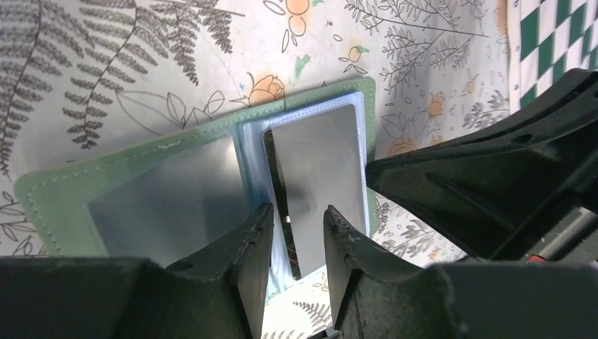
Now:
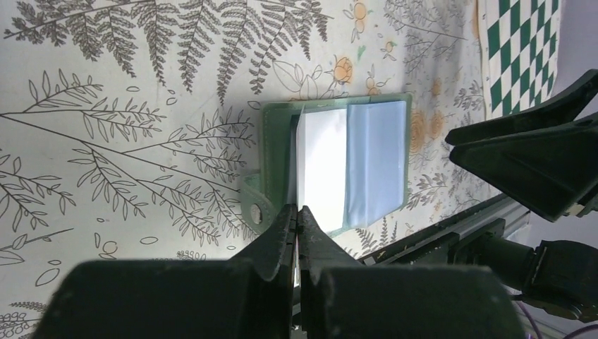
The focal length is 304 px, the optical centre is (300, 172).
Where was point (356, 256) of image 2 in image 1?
[302, 337]
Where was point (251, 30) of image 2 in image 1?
[58, 43]
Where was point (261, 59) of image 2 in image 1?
[91, 91]
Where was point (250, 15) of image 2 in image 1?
[52, 17]
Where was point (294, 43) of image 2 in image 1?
[162, 60]
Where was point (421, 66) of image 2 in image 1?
[411, 78]
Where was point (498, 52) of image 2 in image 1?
[534, 51]
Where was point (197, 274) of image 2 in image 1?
on the gripper
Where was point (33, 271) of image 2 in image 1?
out of view
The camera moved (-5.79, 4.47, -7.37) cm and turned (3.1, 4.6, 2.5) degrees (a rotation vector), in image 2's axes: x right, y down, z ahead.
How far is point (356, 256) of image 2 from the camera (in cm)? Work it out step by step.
In image 1: (302, 337)
Lens distortion: small
Without the rotation = (302, 337) rotated by (-3.1, -4.6, -2.5) degrees = (285, 360)
Parallax in y = 360 - 256 = 104 px
Pixels from centre = 360 - 172 = 188 px
Depth = (focal length × move down - pixels from centre × move ahead) / parallax = (304 × 4.47 - 188 × (-7.37)) / 104 = (1358.88 - (-1385.56)) / 104 = 2744.44 / 104 = 26.4 cm
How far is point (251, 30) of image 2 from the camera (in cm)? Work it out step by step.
In image 1: (58, 43)
Lens distortion: small
Without the rotation = (58, 43) rotated by (-3.1, -4.6, -2.5) degrees = (16, 65)
Parallax in x = 16 - 251 = -235 px
Pixels from centre = 16 - 300 = -284 px
Depth = (focal length × move right - pixels from centre × move ahead) / parallax = (304 × (-5.79) - (-284) × (-7.37)) / (-235) = (-1760.16 - 2093.08) / (-235) = -3853.24 / (-235) = 16.4 cm
